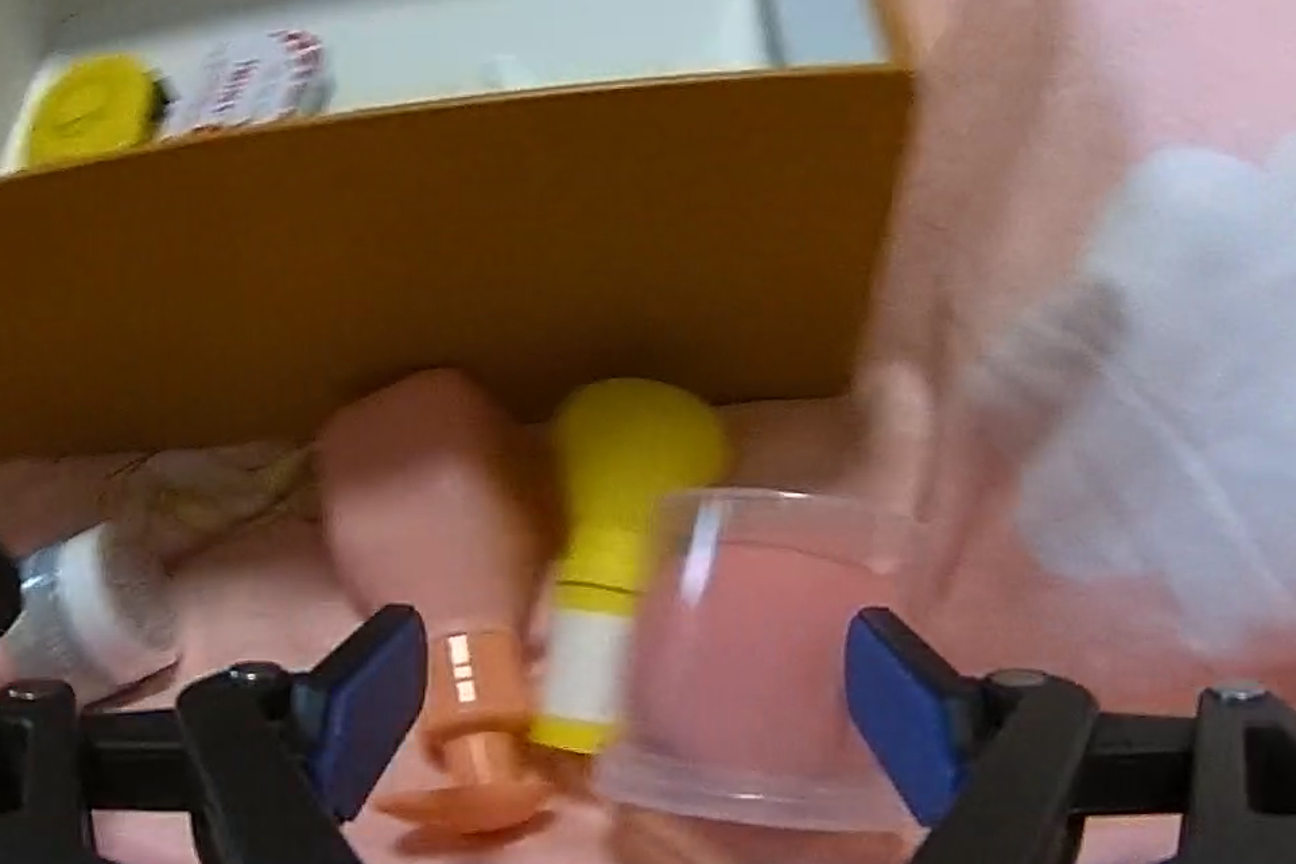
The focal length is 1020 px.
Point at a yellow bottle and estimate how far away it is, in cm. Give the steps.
Position in the image: (636, 442)
Edges: (545, 666), (664, 384)
Span in the image = √((664 - 545)² + (666 - 384)²) = 306 px
Physical span ≈ 6.6 cm
Depth = focal length × physical span / span in the image = 1020 × 6.6 / 306 = 22.0 cm
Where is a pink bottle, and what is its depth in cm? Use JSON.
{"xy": [426, 473], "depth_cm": 21.5}
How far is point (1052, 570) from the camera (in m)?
0.18
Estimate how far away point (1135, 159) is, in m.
0.17
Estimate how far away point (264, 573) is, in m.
0.24
